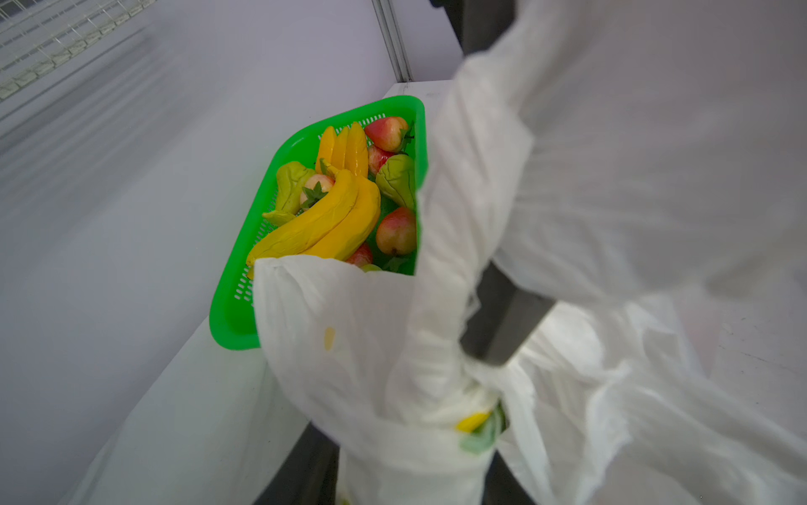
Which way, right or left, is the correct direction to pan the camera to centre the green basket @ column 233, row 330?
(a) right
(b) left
b
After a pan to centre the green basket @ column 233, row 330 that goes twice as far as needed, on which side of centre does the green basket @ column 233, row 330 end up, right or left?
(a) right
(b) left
a
